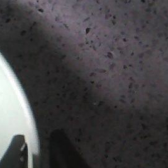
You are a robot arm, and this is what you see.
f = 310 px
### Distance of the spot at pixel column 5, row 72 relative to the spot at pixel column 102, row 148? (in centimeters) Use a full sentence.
The actual distance between the spot at pixel column 102, row 148 and the spot at pixel column 5, row 72 is close to 7.0 centimeters.

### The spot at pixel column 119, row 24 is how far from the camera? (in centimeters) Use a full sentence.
The spot at pixel column 119, row 24 is at a depth of 15.6 centimeters.

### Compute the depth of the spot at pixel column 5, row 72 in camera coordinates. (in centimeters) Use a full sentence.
Along the camera's viewing axis, the spot at pixel column 5, row 72 is 11.2 centimeters out.

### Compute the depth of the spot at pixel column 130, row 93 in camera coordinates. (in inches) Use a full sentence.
The camera is separated from the spot at pixel column 130, row 93 by 6.2 inches.

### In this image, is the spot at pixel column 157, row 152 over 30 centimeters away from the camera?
No

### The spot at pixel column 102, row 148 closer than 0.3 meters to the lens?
Yes

